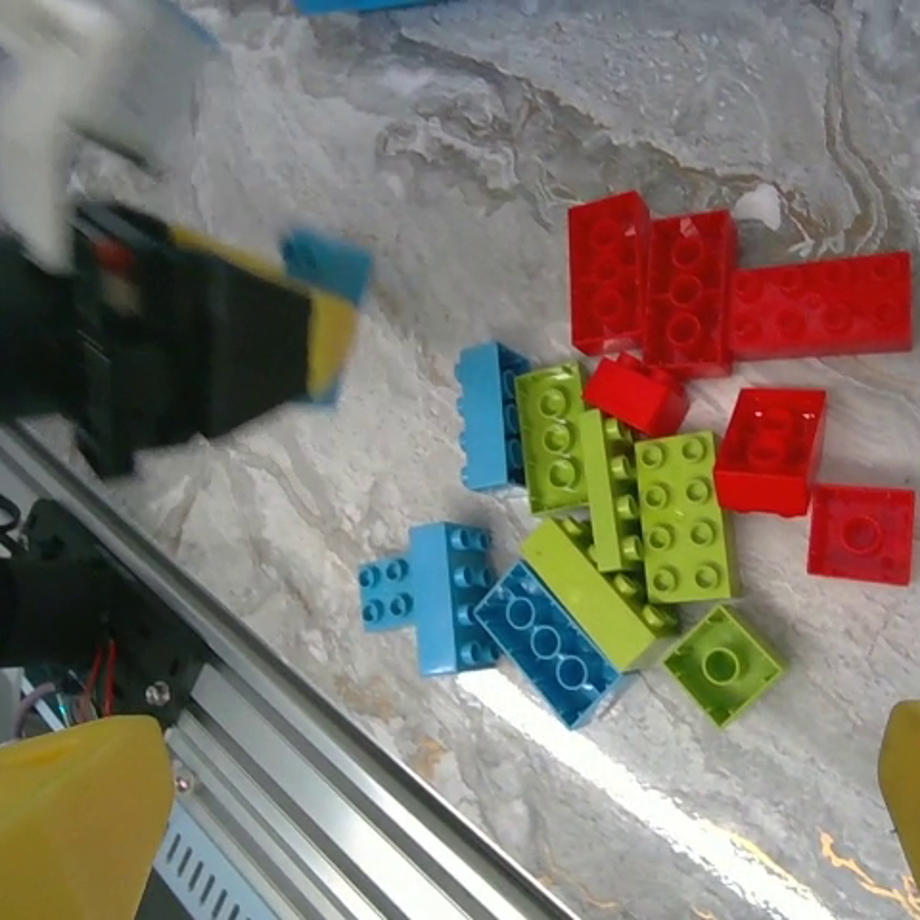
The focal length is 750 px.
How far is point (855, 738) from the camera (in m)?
0.26
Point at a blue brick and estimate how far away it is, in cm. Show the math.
Pixel: (485, 368)
Edge pixels: (492, 342), (492, 489)
Apparent span = 489 - 342 = 147 px
Actual span ≈ 6.4 cm
Distance from the camera = focal length · actual span / apparent span = 750 · 6.4 / 147 = 32.7 cm
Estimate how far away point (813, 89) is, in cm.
30.8
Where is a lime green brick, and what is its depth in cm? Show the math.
Pixel: (631, 631)
Edge pixels: (536, 529), (659, 655)
Apparent span = √((659 - 536)² + (655 - 529)²) = 176 px
Actual span ≈ 6.7 cm
Distance from the camera = focal length · actual span / apparent span = 750 · 6.7 / 176 = 28.6 cm
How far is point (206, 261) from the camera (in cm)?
22.0
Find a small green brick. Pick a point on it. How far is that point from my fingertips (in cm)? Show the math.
Where the fingertips would meet: at (524, 744), depth ≈ 9.3 cm
Small green brick: at (719, 662), depth ≈ 27.1 cm
Ahead = object depth - fingertip depth = 27.1 - 9.3 = 17.8 cm
Right of the fingertips ≈ 7.3 cm
Down from the fingertips ≈ 3.8 cm
Total distance = √(ahead² + right² + down²) = √(17.8² + 7.3² + 3.8²) = 19.6 cm
